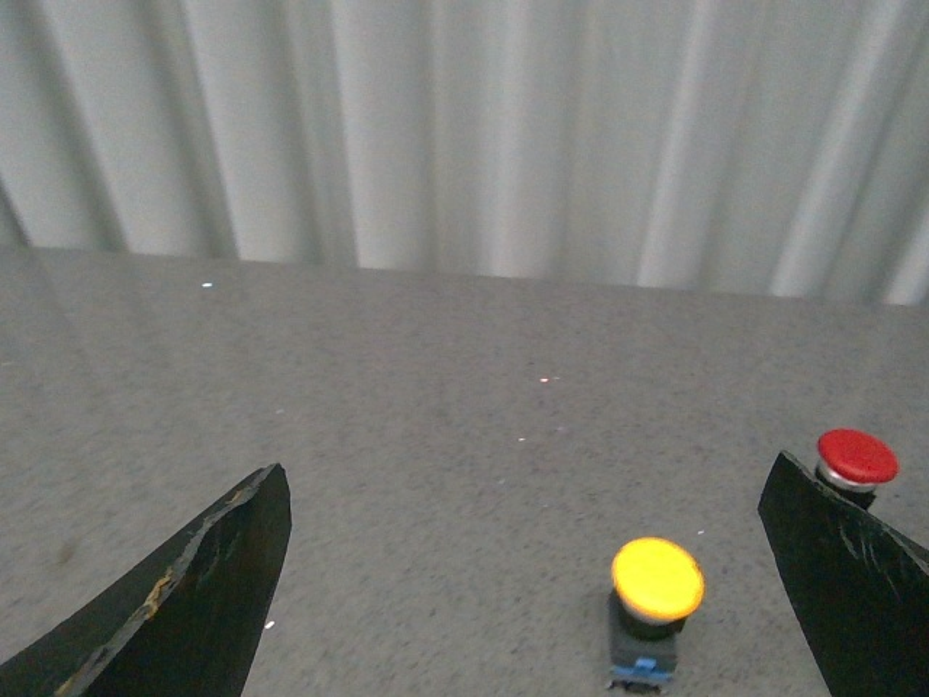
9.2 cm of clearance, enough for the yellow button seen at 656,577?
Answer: Yep.
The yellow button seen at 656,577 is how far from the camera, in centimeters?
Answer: 24.4 cm.
